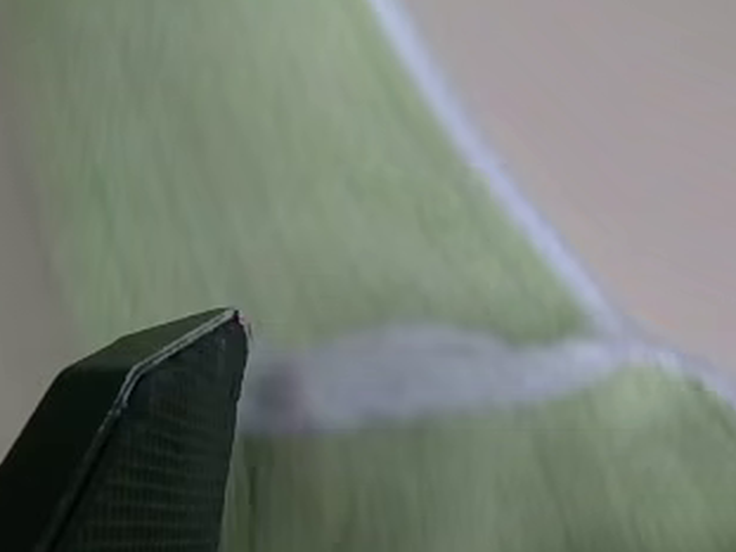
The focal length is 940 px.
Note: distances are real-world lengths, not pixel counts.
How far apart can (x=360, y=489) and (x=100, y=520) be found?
4.9cm

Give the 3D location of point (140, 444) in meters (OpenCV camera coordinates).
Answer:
(-0.018, 0.013, 0.076)

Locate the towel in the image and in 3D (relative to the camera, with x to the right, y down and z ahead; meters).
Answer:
[327, 181], at (-0.007, -0.019, 0.188)

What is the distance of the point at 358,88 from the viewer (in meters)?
0.216

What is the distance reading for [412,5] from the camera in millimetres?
272

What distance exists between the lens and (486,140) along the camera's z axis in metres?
0.234

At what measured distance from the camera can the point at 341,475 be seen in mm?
114

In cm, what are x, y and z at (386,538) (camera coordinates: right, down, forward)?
(0.2, 3.1, 11.1)

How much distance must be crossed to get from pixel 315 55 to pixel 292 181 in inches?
1.86

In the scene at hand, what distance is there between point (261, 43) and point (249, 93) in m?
0.019

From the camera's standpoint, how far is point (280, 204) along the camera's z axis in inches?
6.99

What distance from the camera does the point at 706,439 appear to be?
12.7 centimetres

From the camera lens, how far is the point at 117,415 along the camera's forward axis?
0.074m

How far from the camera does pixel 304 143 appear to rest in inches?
7.66

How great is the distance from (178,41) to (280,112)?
2.7 centimetres
